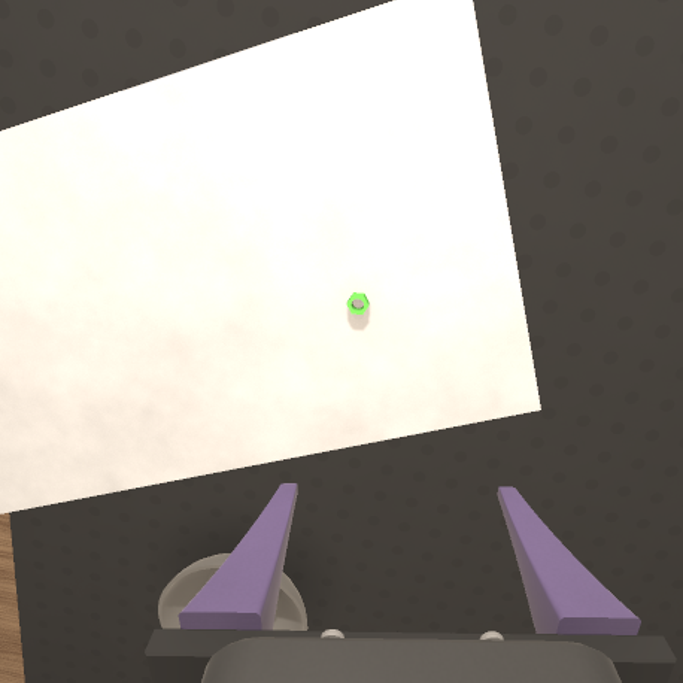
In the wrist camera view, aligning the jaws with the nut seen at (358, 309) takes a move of 1.8 centimetres to the left and 0.1 centimetres up.
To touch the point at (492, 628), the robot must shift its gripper 9.6 centimetres to the right, 29.2 centimetres down and 15.6 centimetres forward.
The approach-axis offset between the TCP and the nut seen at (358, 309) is 16.8 centimetres.
